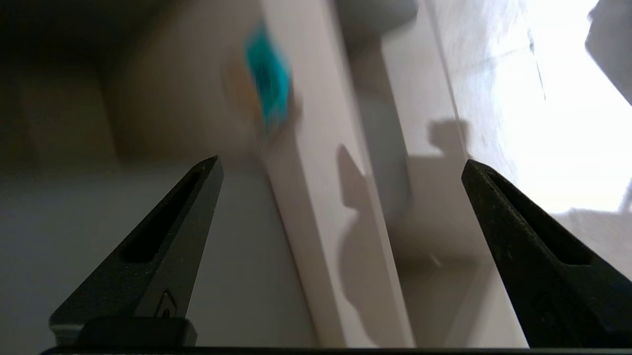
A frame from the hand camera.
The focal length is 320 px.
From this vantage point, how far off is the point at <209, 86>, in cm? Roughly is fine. ~39 centimetres.
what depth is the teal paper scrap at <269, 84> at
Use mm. ~336 millimetres.
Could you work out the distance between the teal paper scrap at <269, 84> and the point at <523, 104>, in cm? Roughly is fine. ~49 centimetres.
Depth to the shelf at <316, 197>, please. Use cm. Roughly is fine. ~33 centimetres.
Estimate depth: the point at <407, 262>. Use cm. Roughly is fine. ~69 centimetres.
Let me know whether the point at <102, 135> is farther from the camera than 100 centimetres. No.
